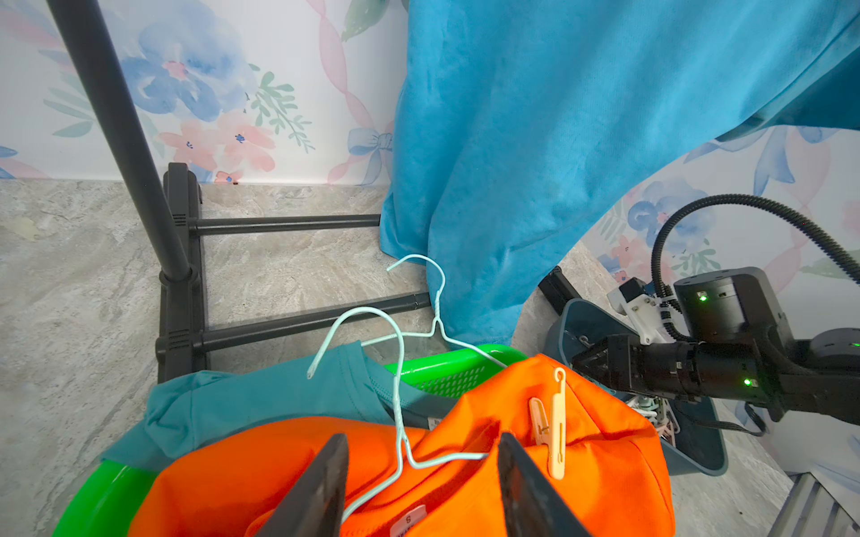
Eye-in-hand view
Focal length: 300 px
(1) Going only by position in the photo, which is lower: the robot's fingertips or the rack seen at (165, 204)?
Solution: the robot's fingertips
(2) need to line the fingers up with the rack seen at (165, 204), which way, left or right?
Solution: left
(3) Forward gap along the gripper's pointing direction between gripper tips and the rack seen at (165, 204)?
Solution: approximately 0.199 metres
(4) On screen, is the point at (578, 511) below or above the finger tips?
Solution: below
